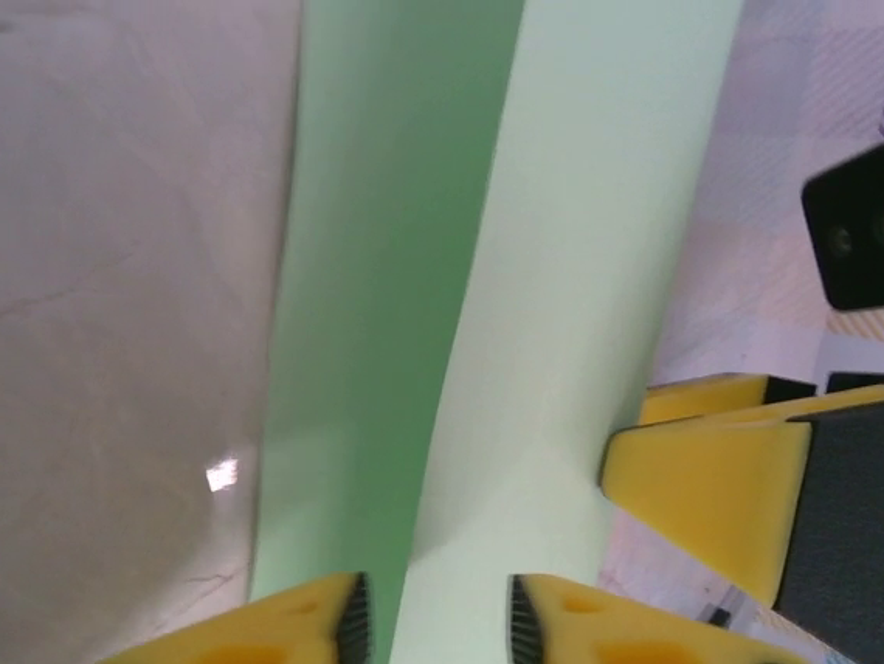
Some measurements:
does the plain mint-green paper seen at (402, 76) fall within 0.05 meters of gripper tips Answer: No.
